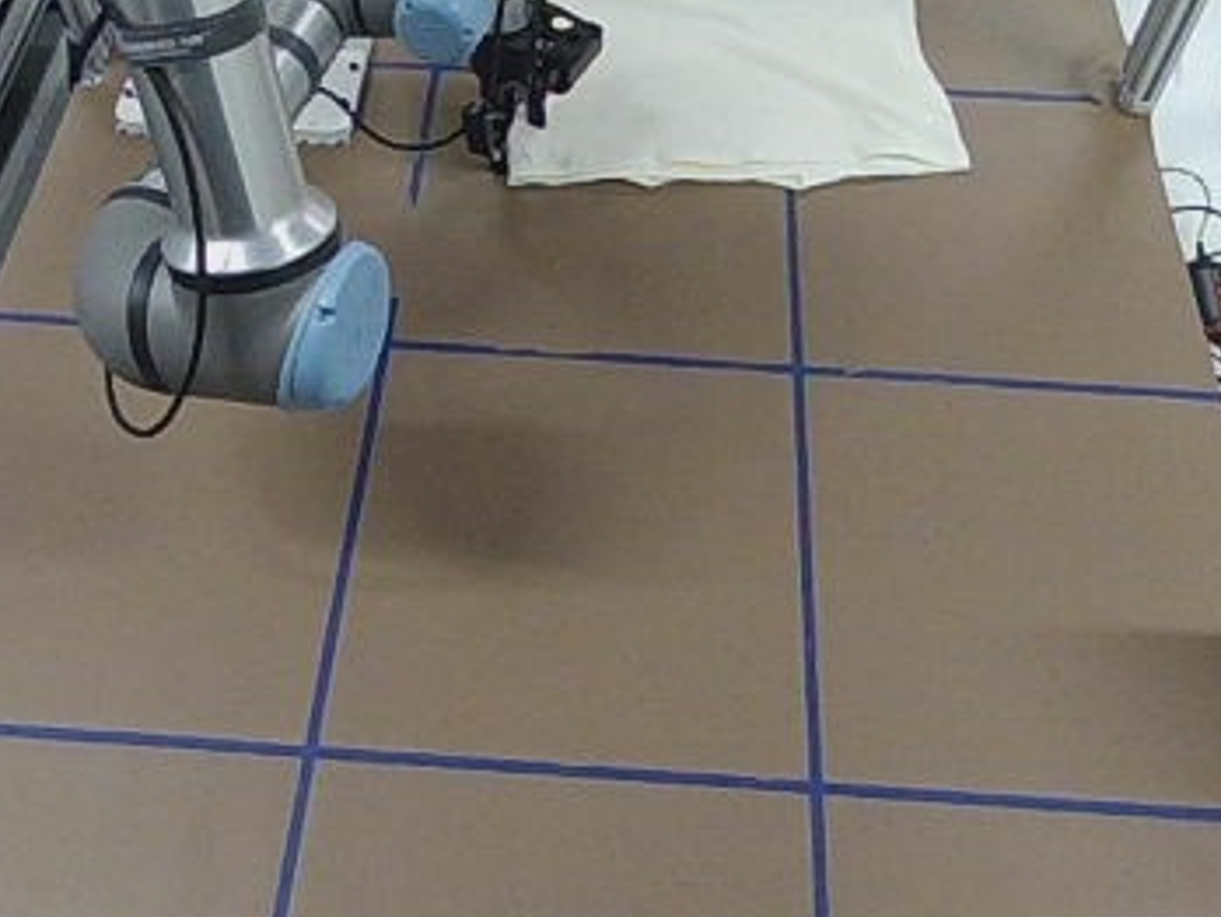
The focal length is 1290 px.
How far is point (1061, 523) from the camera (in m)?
1.146
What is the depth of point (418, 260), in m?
1.313
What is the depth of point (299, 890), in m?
0.962
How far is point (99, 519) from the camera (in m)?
1.145
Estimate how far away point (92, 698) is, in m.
1.049
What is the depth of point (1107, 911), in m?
0.954
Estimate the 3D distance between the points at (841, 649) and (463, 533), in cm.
33.7
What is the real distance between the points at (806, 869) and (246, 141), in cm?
66.3
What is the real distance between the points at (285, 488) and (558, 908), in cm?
43.5
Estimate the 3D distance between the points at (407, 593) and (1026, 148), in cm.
83.3
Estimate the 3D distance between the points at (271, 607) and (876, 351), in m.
0.616
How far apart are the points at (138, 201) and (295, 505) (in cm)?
33.3
